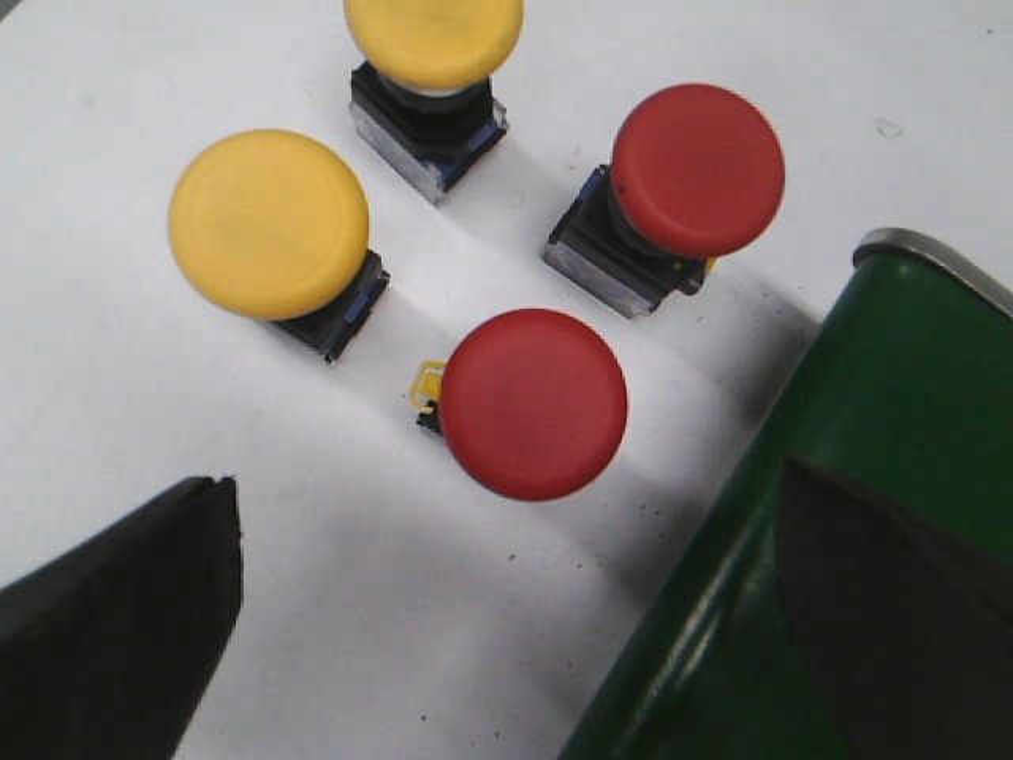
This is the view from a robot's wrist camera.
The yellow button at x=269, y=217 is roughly 0.04 m across.
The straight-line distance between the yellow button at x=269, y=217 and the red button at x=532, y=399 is 0.06 m.
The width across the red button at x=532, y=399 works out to 0.04 m.
